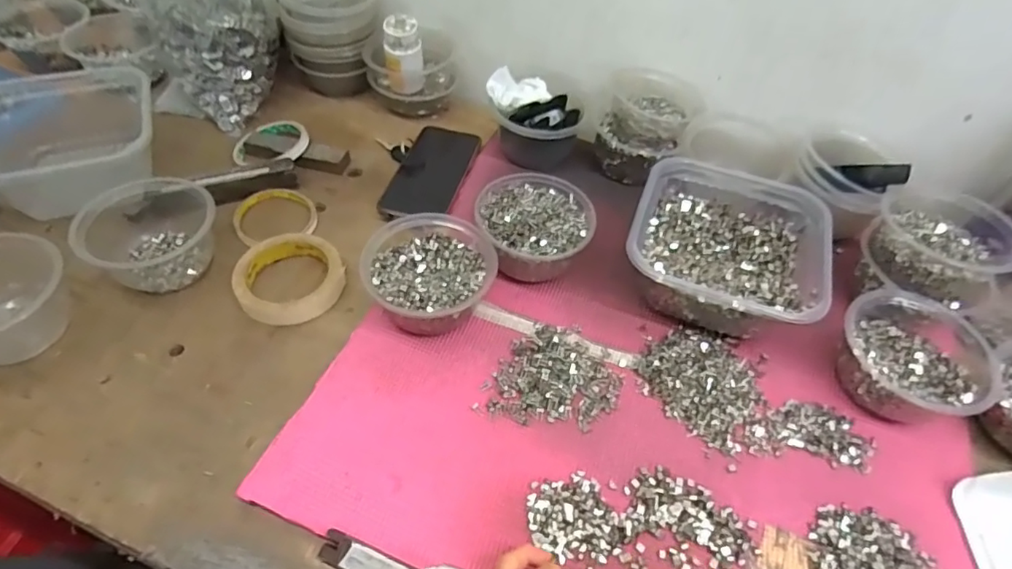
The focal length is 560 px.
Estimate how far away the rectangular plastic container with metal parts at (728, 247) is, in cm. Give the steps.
Endpoints: (625, 249), (832, 249)
Real size ≈ 20.0 cm
Size in pixels = 832 − 625 = 207 px
Depth = focal length × real size / size in pixels = 560 × 20.0 / 207 = 54.1 cm
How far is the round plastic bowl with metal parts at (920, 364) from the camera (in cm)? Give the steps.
Endpoints: (835, 365), (1000, 365)
Real size ≈ 14.3 cm
Size in pixels = 1000 − 835 = 165 px
Depth = focal length × real size / size in pixels = 560 × 14.3 / 165 = 48.5 cm
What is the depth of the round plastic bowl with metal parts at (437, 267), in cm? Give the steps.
Endpoints: (359, 272), (497, 272)
Real size ≈ 12.6 cm
Size in pixels = 497 − 359 = 138 px
Depth = focal length × real size / size in pixels = 560 × 12.6 / 138 = 51.1 cm
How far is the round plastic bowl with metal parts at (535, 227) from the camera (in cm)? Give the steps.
Endpoints: (474, 223), (596, 223)
Real size ≈ 12.1 cm
Size in pixels = 596 − 474 = 122 px
Depth = focal length × real size / size in pixels = 560 × 12.1 / 122 = 55.5 cm
